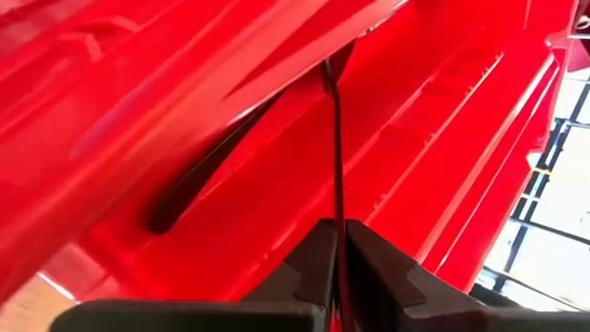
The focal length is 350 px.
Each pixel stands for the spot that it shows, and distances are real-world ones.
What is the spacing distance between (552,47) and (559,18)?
0.02 m

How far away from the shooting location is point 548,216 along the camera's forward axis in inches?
107.64

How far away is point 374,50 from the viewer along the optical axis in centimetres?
24.4

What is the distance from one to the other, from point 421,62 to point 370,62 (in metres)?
0.03

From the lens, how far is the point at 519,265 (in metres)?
2.67

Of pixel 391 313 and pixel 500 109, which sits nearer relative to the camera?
pixel 391 313

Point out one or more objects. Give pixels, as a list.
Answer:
- thin dark utensil [338, 156]

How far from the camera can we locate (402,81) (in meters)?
0.22

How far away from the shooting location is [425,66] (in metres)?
0.23

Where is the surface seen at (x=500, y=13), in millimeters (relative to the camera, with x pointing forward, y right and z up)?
(240, 142, 105)

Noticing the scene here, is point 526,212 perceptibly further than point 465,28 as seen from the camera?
Yes

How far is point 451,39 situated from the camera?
246 millimetres

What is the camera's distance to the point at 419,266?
0.07 meters

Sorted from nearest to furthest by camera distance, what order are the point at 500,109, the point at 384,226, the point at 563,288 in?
the point at 384,226
the point at 500,109
the point at 563,288

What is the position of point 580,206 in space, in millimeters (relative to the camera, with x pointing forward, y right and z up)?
(2643, 2189, -306)

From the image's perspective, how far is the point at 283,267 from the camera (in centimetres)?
7.0

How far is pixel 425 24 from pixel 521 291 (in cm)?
295.3

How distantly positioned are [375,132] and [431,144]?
0.03 m
